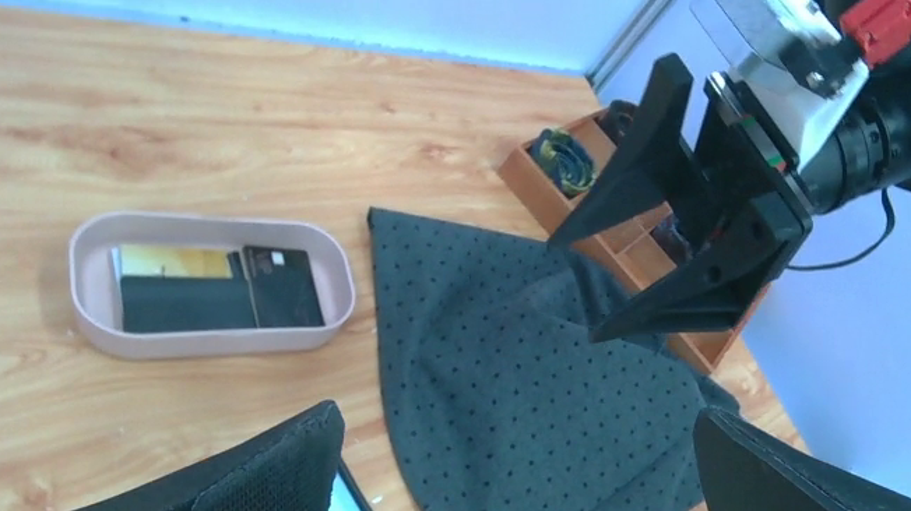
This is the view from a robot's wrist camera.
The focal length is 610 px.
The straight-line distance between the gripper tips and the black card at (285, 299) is 39 cm.
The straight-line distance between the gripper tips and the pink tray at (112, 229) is 41 cm.
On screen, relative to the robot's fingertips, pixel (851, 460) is lower.
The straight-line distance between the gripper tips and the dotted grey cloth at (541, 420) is 39 cm.
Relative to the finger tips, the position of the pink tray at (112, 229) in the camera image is higher.
